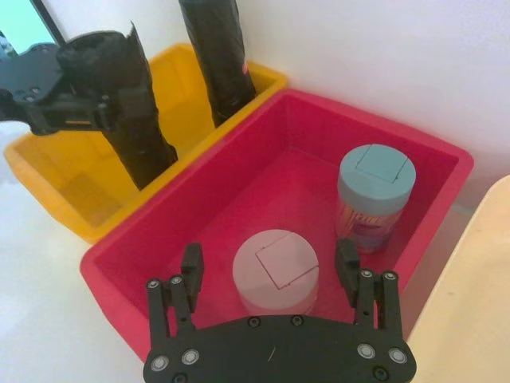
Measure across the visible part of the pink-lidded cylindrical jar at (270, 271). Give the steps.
Real size ~ 4.9 cm
Endpoints: (232, 271), (318, 271)
Size in the image = 318 - 232 = 86 px
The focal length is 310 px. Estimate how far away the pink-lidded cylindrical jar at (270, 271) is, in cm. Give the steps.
Depth = focal length * real size / size in the image = 310 * 4.9 / 86 = 17.7 cm
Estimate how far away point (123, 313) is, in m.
0.185
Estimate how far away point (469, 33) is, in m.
0.201
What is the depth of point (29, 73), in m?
0.205
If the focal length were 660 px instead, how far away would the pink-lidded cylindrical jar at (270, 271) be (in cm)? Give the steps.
Depth = focal length * real size / size in the image = 660 * 4.9 / 86 = 37.6 cm
